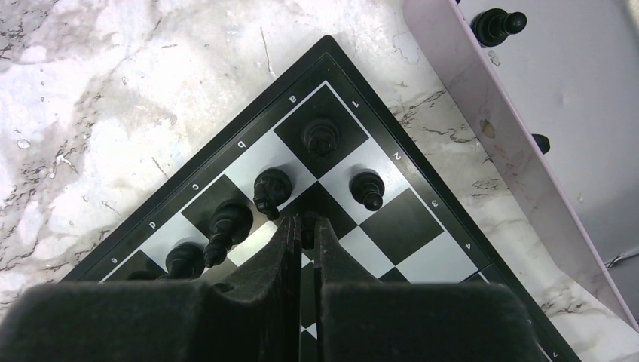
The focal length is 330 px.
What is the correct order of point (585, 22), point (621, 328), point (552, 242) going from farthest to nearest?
point (621, 328) > point (552, 242) > point (585, 22)

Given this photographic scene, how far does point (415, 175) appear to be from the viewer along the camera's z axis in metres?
0.158

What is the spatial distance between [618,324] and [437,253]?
144mm

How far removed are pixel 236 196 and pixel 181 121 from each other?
4.8 cm

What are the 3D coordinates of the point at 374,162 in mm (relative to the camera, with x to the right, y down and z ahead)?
(25, -10, 155)

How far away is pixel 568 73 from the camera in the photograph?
15.6 cm

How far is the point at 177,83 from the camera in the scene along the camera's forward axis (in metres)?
0.159

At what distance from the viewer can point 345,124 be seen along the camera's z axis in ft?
0.489

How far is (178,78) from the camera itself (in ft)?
0.519

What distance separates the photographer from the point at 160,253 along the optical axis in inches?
6.69

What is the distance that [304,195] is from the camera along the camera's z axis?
16.0 centimetres

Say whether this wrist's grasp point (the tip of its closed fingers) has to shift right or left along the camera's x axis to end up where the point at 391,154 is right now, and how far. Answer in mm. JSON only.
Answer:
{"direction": "right", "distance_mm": 38}

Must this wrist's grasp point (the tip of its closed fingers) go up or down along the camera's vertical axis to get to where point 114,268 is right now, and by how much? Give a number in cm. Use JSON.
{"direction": "down", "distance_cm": 2.6}

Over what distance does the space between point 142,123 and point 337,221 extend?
111 millimetres

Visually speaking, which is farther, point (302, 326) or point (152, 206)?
point (302, 326)

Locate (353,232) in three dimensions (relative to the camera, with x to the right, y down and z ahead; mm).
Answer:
(16, 25, 167)

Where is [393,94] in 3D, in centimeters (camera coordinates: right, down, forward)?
(3.6, -4.4, 16.1)

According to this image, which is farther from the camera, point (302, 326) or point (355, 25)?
point (302, 326)

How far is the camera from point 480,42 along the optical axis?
149 mm

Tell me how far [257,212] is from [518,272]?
158 millimetres

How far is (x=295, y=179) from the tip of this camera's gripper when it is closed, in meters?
0.023

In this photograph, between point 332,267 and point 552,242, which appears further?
point 552,242

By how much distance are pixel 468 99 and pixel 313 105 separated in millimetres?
69

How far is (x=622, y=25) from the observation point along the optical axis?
14.9 centimetres

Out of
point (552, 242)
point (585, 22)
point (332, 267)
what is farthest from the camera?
point (552, 242)

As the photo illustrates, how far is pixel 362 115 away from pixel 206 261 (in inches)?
3.61

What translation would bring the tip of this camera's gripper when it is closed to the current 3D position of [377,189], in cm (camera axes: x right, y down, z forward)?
(3.0, -1.6, -0.1)
